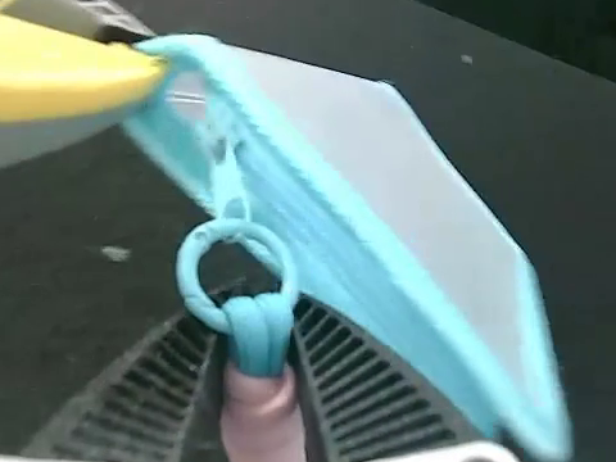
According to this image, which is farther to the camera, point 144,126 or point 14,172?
point 14,172

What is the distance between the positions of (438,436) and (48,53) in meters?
0.094

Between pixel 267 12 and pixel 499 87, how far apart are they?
0.176m

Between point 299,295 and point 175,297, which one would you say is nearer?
point 299,295

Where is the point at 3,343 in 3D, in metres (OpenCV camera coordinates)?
(-0.131, 0.048, 0.253)

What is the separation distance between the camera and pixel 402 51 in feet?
1.296

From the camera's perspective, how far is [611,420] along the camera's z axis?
0.241 metres

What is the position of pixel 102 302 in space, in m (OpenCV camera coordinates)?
(-0.094, 0.032, 0.267)

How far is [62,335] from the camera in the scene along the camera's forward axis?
256 millimetres

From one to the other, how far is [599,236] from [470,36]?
0.182 meters

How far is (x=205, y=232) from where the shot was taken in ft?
0.399

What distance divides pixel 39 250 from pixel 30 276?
0.048 feet

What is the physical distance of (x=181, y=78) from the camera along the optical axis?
5.59 inches

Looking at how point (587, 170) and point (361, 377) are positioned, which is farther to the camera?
point (587, 170)

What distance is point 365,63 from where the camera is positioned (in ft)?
1.263

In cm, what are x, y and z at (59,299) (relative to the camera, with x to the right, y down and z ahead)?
(-11.3, 3.1, 26.7)

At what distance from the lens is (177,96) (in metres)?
0.142

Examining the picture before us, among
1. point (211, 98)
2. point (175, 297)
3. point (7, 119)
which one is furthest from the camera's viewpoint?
point (175, 297)

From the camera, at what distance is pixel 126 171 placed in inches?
12.46

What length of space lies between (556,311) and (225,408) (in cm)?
20.1

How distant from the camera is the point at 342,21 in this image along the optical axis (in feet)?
1.371

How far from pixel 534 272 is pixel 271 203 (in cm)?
18.7

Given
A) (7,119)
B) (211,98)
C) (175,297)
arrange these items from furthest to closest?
(175,297) → (211,98) → (7,119)
